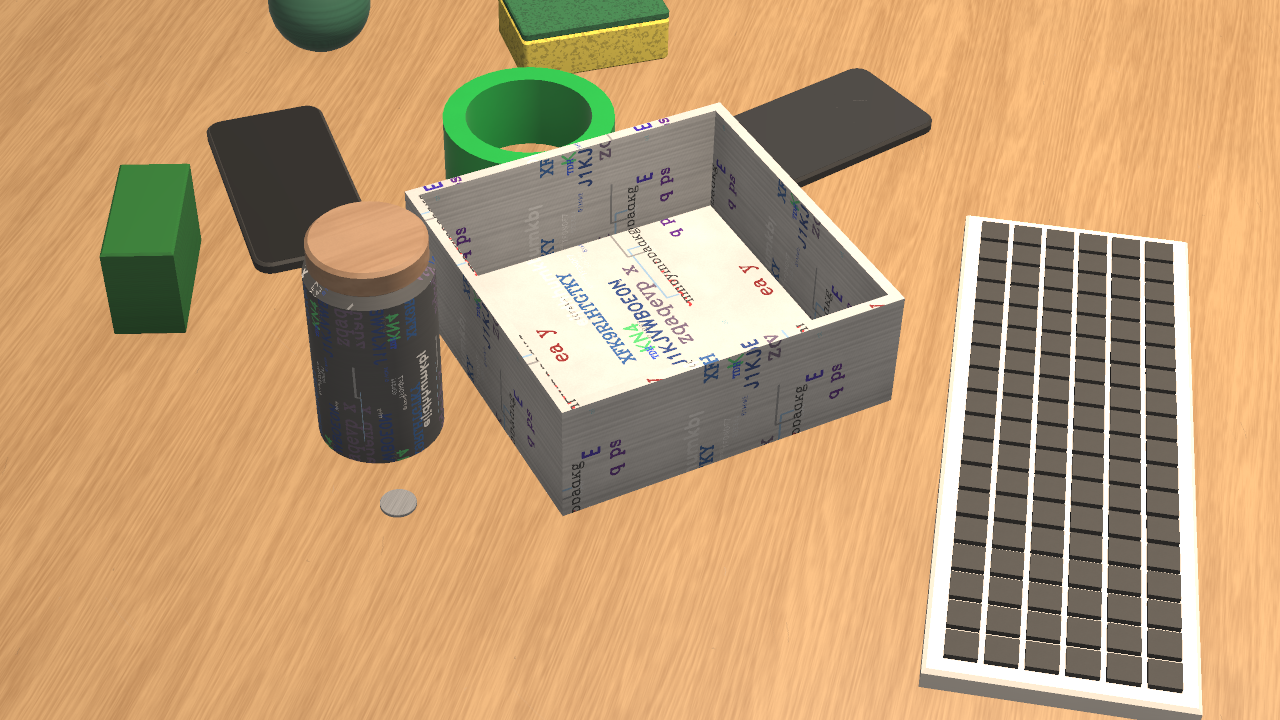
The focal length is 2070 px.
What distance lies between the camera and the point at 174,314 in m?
1.151

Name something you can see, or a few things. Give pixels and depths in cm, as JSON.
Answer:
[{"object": "block", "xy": [151, 249], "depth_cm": 112.5}, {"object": "phone", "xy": [834, 124], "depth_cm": 131.2}]

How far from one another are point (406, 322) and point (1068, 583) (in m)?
0.349

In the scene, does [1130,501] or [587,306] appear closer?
[1130,501]

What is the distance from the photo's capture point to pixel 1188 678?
3.187ft

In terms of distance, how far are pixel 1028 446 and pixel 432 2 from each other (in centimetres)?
56.5

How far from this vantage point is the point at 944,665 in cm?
97.4

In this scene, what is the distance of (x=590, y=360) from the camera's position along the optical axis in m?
1.147

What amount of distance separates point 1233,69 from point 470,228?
547 millimetres

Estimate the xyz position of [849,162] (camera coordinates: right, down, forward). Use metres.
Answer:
(0.130, -0.123, 1.287)

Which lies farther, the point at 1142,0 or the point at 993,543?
the point at 1142,0

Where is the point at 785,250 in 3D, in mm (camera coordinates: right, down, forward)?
(83, -62, 1180)

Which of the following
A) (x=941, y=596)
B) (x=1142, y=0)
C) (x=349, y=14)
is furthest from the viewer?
(x=1142, y=0)

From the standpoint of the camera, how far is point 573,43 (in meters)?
1.346

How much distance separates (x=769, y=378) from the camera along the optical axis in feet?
3.517

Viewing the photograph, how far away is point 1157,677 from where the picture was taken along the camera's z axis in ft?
3.175

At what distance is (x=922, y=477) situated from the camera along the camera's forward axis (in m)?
1.088

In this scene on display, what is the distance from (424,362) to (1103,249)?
0.416 metres
